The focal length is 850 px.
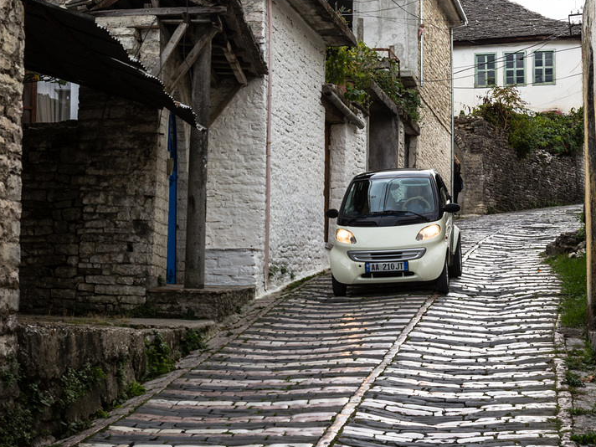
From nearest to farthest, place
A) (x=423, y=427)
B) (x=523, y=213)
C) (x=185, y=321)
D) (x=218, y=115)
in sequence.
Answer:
(x=423, y=427) → (x=185, y=321) → (x=218, y=115) → (x=523, y=213)

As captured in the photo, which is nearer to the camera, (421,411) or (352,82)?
(421,411)

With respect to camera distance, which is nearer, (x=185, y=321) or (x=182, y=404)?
(x=182, y=404)

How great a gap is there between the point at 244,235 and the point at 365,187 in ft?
6.64

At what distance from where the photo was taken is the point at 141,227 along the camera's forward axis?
1085 cm

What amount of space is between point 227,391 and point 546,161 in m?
25.7

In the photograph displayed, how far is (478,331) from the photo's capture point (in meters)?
10.1

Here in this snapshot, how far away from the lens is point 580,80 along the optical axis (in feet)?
118

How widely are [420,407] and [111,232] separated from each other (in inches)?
210

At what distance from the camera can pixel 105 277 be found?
431 inches

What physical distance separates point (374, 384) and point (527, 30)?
31514mm

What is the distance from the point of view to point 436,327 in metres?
10.2

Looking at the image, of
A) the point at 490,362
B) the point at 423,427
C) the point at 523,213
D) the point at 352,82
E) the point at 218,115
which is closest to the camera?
the point at 423,427

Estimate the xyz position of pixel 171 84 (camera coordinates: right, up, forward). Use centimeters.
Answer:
(-162, 178, 1085)

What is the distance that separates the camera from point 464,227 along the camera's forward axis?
2385 cm

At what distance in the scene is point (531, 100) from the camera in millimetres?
36524

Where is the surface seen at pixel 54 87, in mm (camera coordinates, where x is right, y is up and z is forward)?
(-4020, 2252, 13931)

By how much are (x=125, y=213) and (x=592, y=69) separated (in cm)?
576

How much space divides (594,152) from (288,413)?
4485mm

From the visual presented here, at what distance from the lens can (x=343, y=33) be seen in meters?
16.6

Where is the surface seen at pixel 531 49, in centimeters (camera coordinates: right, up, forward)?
(973, 727, 3644)

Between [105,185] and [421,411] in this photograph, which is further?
[105,185]

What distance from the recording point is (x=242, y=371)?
855cm
